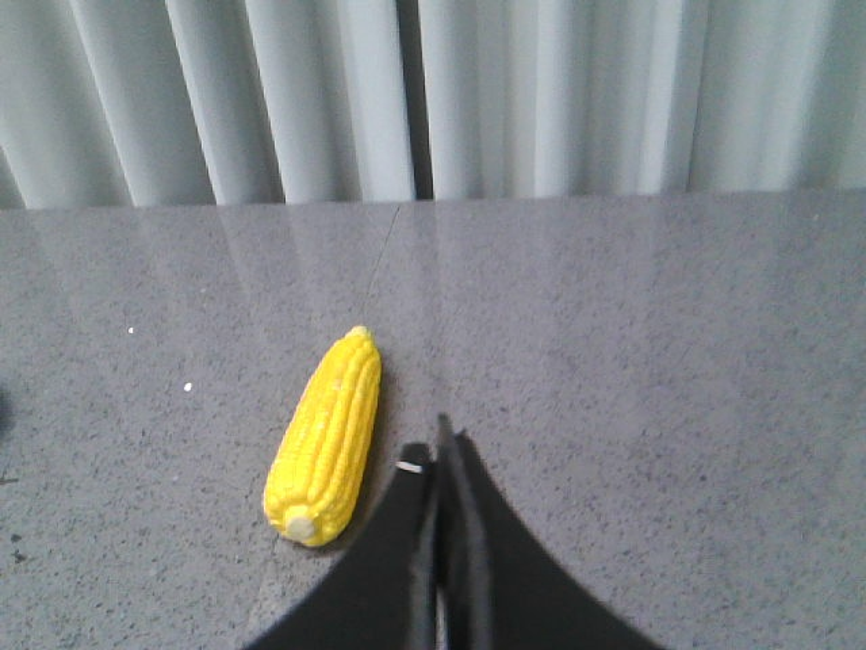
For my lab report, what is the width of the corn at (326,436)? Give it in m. Around 0.049 m.
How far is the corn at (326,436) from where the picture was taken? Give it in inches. Around 14.4 in.
